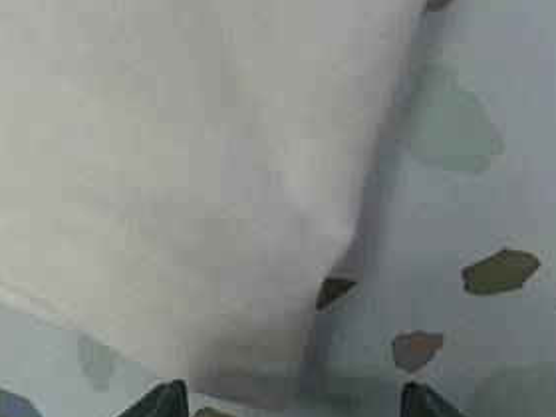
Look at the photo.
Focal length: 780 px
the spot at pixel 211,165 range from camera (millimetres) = 149
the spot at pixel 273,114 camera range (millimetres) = 142
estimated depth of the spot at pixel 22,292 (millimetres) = 170
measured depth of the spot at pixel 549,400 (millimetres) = 147
